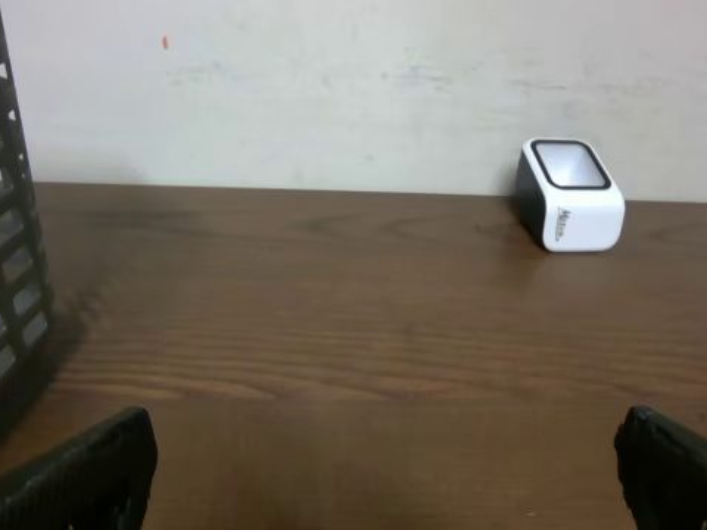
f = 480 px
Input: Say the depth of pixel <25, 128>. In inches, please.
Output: 23.1 inches
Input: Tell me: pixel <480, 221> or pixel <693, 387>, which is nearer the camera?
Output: pixel <693, 387>
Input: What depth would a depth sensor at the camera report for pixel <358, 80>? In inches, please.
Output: 21.6 inches
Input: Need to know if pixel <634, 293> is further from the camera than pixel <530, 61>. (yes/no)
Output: no
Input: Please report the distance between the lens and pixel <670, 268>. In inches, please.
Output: 18.5 inches
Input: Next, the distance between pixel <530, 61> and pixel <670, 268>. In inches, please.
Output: 10.8 inches
